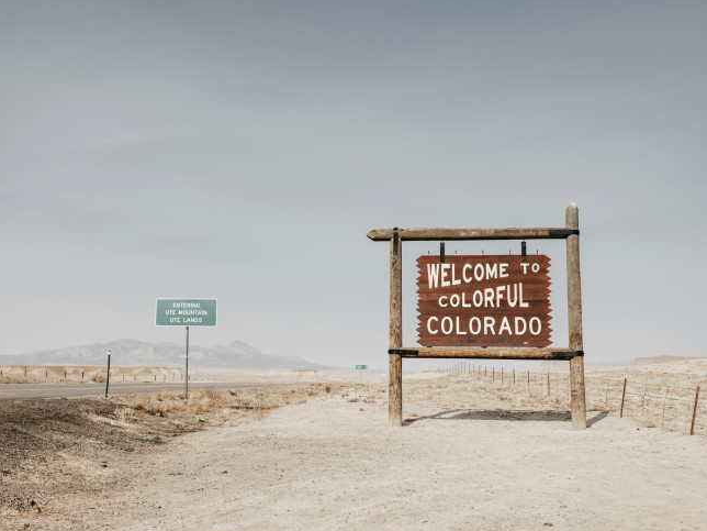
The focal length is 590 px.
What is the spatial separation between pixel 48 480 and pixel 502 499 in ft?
24.1

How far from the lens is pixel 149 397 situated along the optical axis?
22151 millimetres

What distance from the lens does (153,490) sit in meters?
9.68

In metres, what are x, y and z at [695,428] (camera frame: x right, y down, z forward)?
(9.66, 4.60, 16.83)

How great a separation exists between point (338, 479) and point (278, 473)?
48.8 inches

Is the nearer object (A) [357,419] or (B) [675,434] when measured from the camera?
(B) [675,434]

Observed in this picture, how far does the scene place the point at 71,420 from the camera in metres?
15.1

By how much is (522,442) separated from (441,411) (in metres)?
5.98

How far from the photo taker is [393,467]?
1108 cm

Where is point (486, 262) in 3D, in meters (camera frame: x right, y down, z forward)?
(3.75, -0.09, 16.67)

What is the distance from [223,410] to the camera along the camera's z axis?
73.9 feet

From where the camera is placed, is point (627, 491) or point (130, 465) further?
point (130, 465)

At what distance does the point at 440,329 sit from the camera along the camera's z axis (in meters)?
16.5

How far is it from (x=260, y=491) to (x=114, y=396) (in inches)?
605

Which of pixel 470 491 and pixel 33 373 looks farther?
pixel 33 373

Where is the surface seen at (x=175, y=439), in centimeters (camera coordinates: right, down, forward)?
(-477, 464, 1580)

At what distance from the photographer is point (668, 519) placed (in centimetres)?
765

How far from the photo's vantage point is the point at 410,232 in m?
16.9

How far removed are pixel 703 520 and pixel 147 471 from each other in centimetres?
923

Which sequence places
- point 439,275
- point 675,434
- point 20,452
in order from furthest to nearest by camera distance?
point 439,275
point 675,434
point 20,452

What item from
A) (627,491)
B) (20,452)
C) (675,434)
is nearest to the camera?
(627,491)

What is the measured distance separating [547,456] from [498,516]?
4813 millimetres

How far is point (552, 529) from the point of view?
7.21 metres
